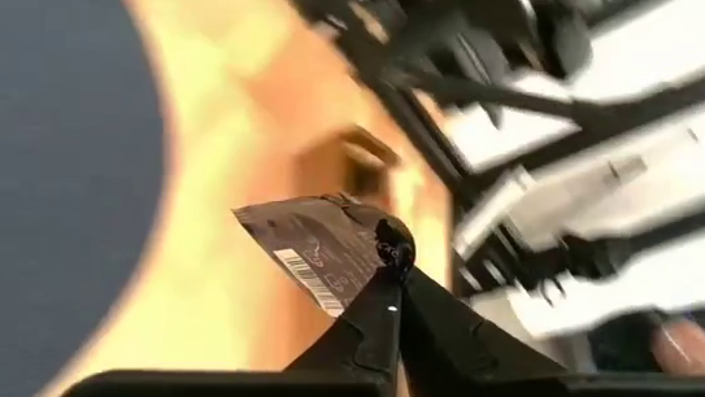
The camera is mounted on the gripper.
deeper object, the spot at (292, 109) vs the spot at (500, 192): The spot at (500, 192)
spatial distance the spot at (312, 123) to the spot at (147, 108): 16.4 cm
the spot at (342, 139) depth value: 33.5 cm
